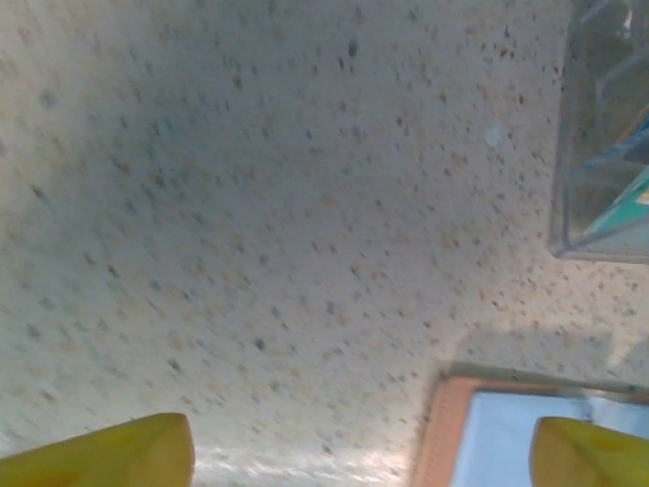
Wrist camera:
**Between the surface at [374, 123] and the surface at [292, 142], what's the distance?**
Close to 3.0 centimeters.

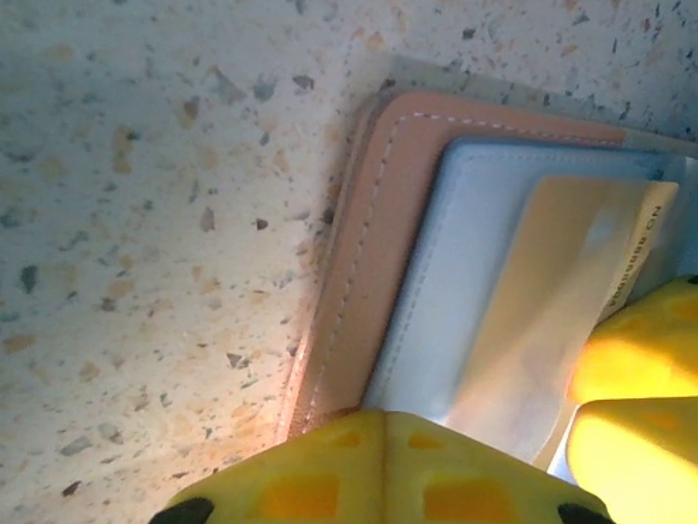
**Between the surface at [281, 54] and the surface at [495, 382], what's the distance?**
Close to 7.6 centimeters.

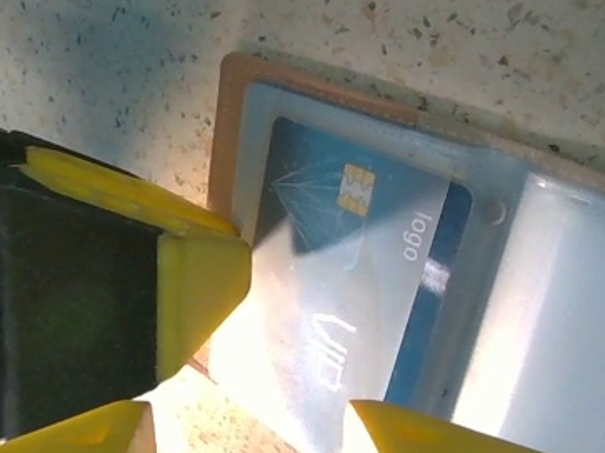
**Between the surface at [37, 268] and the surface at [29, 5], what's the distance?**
Close to 13.7 centimeters.

